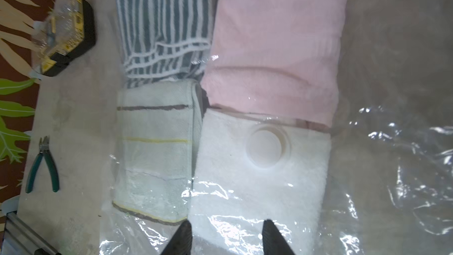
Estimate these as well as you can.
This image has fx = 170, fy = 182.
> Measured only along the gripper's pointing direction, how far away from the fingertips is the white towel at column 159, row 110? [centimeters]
18.2 cm ahead.
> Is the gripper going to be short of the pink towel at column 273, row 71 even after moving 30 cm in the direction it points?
No
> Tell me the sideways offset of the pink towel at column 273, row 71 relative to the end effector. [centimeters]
Roughly 5.1 cm right.
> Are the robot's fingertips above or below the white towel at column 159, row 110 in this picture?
In the picture, the robot's fingertips are below the white towel at column 159, row 110.
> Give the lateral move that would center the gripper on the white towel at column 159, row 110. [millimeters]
104 mm left.
